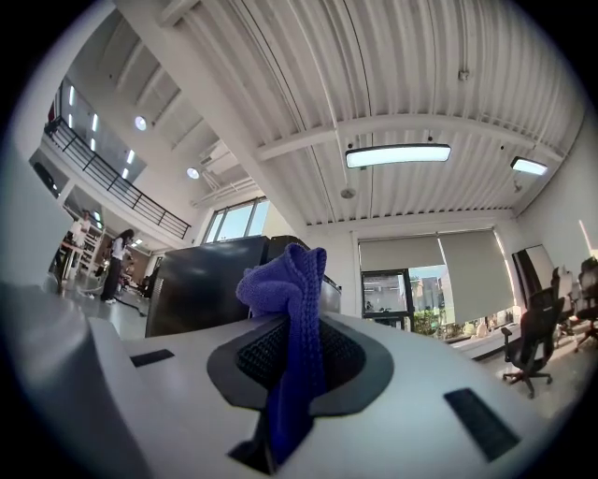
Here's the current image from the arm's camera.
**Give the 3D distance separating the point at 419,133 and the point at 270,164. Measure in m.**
2.01 metres.

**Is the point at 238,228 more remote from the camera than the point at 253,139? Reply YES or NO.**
YES.

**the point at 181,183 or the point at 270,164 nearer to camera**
The point at 270,164.

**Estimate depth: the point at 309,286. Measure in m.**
0.09 metres.

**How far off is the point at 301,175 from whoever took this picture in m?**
2.07 metres.

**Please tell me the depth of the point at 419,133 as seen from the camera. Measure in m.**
1.19 metres.

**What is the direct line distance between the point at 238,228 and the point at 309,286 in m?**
5.47 metres.

